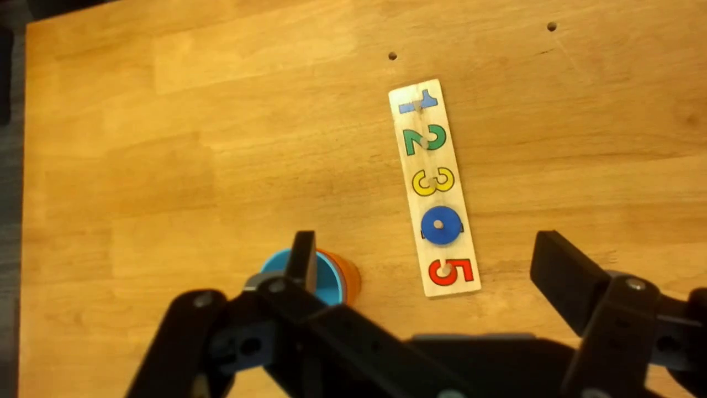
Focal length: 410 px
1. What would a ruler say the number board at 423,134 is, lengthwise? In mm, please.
216mm
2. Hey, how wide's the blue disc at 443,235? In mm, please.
38mm
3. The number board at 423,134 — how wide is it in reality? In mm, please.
54mm
